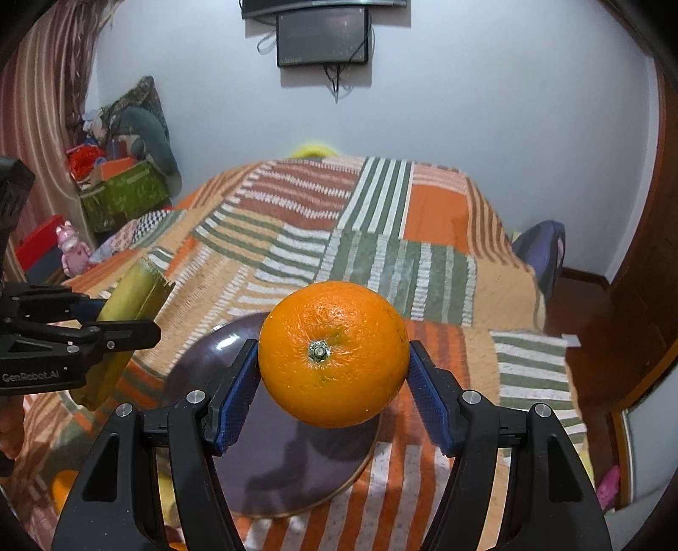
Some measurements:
Checking: how far is the spot at pixel (x=463, y=184) from my camera right now?
=> I'd estimate 483 mm.
What's the distance to the orange @ (x=334, y=354) from the camera position?
=> Somewhere near 90 mm.
Tell me the distance from the viewpoint to the spot at pixel (x=396, y=89).
=> Approximately 877 mm.
Can you tell how far the spot at pixel (x=340, y=257) is from the camera?
=> About 370 mm.
In this picture, how far from the camera is the spot at pixel (x=281, y=504)?
=> Somewhere near 123 mm.
Please tell me the depth of the spot at pixel (x=554, y=306) as seen from the camera.
=> Estimated at 1056 mm.
Range to the spot at pixel (x=287, y=376)?
=> That's 92 mm.
